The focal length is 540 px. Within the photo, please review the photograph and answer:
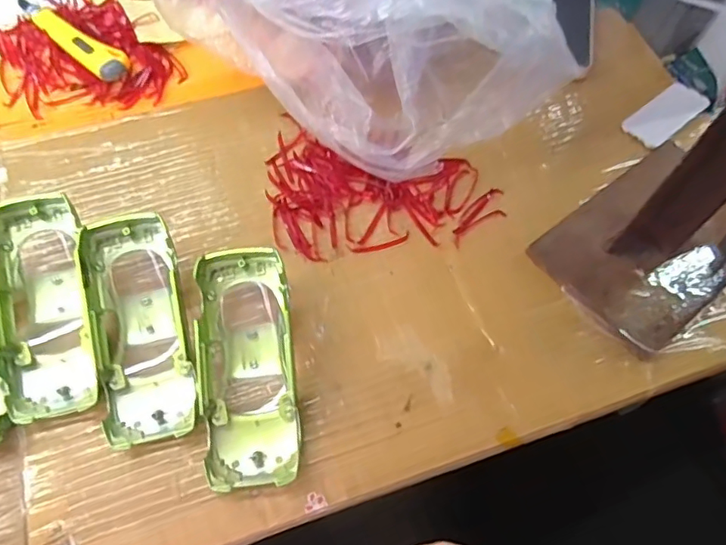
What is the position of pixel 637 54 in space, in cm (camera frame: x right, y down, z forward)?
(22.6, -17.9, 45.9)

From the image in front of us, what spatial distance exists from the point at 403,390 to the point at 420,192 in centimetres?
14.4

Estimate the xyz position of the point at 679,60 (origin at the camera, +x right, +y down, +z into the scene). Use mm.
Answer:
(265, -177, 469)

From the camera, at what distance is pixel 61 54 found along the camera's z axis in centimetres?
43.1

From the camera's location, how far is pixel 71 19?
44.6cm

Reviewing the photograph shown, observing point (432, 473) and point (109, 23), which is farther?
point (109, 23)

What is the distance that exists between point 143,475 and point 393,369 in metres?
0.16

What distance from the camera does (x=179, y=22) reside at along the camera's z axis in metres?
0.38

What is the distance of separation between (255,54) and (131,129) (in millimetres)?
133

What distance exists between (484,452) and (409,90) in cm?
22.0

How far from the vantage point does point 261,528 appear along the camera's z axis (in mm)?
287

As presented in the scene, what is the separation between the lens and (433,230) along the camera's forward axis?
377mm

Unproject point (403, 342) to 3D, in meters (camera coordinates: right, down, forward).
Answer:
(0.025, 0.044, 0.338)

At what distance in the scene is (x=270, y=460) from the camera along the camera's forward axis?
11.78 inches

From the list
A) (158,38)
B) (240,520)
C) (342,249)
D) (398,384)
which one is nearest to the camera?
(240,520)

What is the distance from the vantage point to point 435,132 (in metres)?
0.34

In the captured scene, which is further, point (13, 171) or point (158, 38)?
point (158, 38)

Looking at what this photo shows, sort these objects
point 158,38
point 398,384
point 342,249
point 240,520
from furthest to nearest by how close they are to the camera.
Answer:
1. point 158,38
2. point 342,249
3. point 398,384
4. point 240,520

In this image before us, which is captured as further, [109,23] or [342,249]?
[109,23]

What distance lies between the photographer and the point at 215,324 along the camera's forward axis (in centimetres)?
32.2

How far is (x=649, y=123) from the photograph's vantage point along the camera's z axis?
0.43 meters

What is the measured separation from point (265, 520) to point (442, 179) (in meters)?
0.26

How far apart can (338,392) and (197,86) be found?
0.27m
